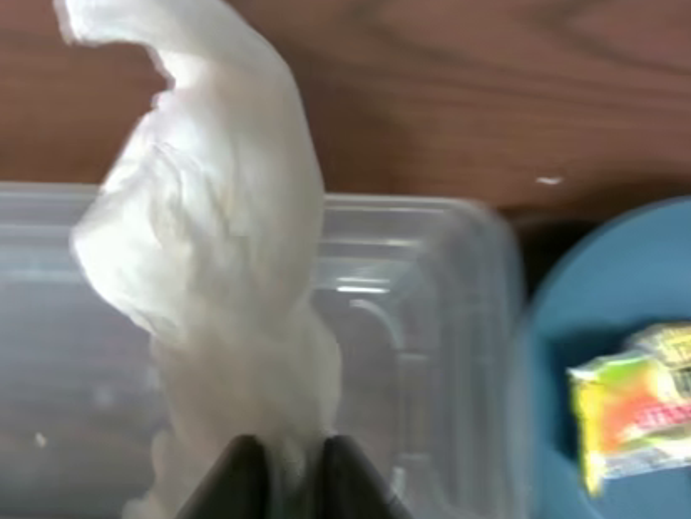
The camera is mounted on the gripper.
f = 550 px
between the point at 487,451 and the point at 24,20 which is further from camera
point at 24,20
camera to the point at 484,421 distance pls
Answer in millimeters. Leave out the unit.
264
Quick one: depth of the point at 25,268, in millimeters? Leave out the unit.
266
Looking at this photo, is the point at 573,183 farther from the camera than the point at 424,355?
Yes.
So how far away from us is the point at 566,285 in this picture, in millimeters? Leave out the unit.
269
What's the distance between the point at 487,451 and the point at 24,20, in millimeters? Leave out the unit.
350
